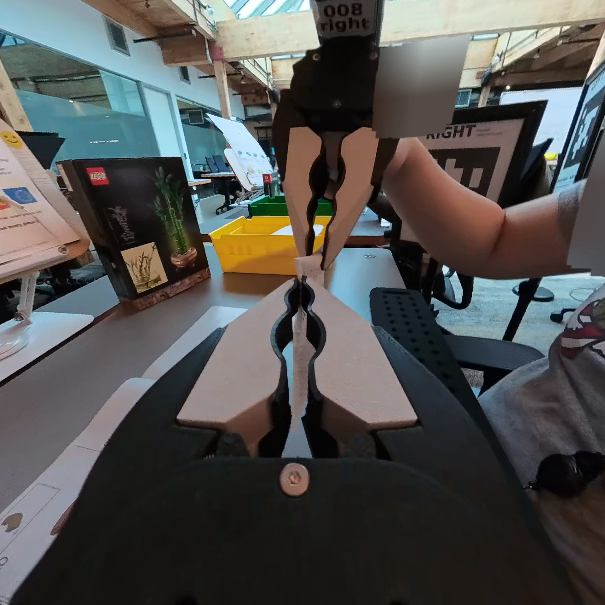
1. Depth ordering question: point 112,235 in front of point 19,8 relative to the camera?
yep
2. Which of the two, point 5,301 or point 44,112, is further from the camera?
point 44,112
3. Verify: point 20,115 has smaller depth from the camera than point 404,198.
nope
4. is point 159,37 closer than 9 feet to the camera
nope
